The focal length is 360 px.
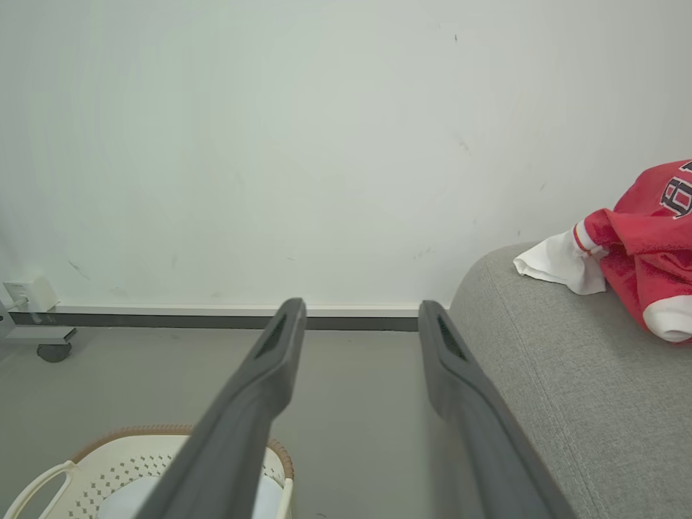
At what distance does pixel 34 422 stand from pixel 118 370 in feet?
0.569

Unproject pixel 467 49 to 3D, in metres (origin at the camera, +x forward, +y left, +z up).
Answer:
(0.578, -0.196, 0.341)

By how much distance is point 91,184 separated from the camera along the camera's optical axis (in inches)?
30.73

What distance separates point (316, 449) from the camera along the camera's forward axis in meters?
0.589

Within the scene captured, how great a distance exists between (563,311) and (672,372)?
10.1 cm

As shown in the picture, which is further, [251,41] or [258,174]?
[258,174]

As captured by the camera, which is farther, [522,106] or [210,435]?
[522,106]

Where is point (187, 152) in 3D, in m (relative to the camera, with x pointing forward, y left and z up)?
(0.723, 0.314, 0.210)

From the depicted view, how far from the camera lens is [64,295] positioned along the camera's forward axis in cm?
93.6

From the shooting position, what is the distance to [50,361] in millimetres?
842

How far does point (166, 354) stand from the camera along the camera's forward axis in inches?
33.25

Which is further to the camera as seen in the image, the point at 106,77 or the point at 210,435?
the point at 106,77

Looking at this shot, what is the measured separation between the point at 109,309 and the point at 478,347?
3.078ft

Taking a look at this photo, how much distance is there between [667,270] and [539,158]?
0.464m

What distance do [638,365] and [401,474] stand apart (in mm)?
416

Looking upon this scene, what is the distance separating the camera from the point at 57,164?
0.771 m

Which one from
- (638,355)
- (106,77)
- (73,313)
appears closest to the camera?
(638,355)

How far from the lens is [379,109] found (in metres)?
0.638

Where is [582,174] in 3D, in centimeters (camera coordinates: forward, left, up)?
(63.3, -43.6, 15.8)

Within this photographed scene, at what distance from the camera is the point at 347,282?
80.6 centimetres

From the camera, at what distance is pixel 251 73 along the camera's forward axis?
0.642m

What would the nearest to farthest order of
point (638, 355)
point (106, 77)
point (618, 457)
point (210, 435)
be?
point (210, 435), point (618, 457), point (638, 355), point (106, 77)

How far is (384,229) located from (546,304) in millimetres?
431
